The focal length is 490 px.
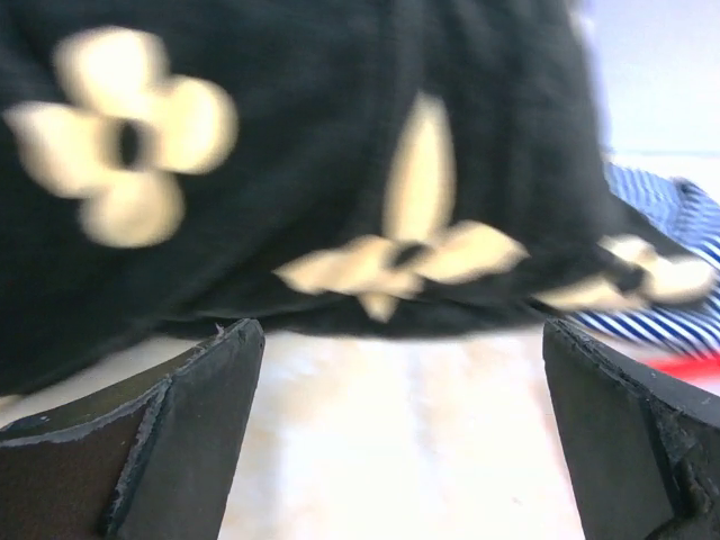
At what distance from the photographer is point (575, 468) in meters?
0.118

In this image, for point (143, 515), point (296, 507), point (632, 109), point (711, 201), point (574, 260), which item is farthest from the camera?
point (632, 109)

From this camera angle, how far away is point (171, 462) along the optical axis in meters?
0.095

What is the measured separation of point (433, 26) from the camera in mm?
265

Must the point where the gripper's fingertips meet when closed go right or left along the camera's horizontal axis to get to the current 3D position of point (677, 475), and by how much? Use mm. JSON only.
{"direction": "right", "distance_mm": 39}

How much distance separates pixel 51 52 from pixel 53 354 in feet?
0.556

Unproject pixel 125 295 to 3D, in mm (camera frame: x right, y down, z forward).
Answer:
(-131, 14, 284)

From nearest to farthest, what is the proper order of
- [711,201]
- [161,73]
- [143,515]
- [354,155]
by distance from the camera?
[143,515], [161,73], [354,155], [711,201]

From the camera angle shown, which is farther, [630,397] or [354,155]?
[354,155]

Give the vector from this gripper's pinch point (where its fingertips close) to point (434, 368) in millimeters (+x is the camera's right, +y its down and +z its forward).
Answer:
(47, 58, 229)

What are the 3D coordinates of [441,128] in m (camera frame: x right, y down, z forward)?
(0.048, -0.082, 0.278)

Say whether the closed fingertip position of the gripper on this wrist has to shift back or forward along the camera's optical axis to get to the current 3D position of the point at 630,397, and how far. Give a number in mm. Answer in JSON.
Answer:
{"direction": "back", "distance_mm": 60}

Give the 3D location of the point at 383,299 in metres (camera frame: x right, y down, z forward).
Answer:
(0.018, 0.022, 0.365)

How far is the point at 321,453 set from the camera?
1.102 feet

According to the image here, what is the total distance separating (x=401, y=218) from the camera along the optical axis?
295 mm

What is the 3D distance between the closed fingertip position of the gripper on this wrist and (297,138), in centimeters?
15.2

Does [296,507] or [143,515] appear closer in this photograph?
[143,515]

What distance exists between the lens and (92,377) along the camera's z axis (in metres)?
0.357

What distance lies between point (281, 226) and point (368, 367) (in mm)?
145

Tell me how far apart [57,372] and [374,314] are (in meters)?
0.210

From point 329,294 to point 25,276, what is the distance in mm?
166

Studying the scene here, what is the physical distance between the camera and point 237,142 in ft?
0.845

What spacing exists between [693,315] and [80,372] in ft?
1.579

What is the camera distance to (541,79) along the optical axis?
290 millimetres

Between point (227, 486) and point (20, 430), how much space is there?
59mm

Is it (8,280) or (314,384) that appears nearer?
(8,280)

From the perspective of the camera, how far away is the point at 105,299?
283 mm
